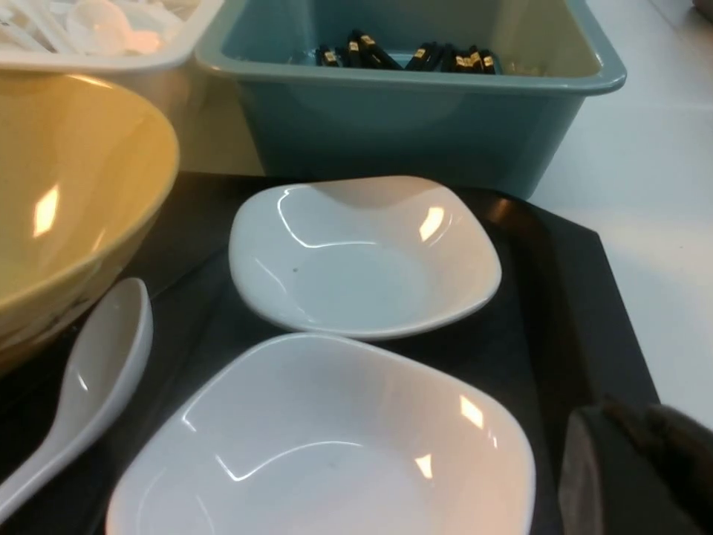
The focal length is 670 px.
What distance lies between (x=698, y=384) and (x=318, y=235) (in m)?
0.20

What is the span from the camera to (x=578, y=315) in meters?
0.29

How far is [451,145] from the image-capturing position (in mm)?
390

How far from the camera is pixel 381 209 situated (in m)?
0.38

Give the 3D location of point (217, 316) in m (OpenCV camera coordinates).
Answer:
(-0.068, 0.024, 0.330)

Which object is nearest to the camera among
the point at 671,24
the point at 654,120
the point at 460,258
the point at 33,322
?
the point at 33,322

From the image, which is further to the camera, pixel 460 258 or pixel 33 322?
pixel 460 258

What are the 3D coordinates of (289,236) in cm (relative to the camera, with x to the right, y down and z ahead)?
(-3.6, -1.6, 36.1)

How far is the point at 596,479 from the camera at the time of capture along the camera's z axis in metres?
0.09

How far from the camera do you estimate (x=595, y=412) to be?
0.10m

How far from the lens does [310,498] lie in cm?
24.2

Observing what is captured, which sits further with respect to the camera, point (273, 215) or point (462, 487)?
point (273, 215)

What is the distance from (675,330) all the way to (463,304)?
0.12 meters

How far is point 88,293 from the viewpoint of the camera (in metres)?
0.25

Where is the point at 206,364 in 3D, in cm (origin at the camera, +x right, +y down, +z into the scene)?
(-6.7, 4.4, 30.5)

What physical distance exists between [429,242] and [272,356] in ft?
0.42

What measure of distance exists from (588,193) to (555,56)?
0.314 feet

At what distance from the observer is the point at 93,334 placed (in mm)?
291

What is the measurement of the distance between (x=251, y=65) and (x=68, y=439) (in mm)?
201

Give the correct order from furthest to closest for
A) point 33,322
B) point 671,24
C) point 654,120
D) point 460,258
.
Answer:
point 671,24 > point 654,120 > point 460,258 > point 33,322

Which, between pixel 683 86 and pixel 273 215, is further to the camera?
pixel 683 86

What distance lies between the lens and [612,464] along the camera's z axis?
3.50 inches

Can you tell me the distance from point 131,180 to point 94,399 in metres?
0.10
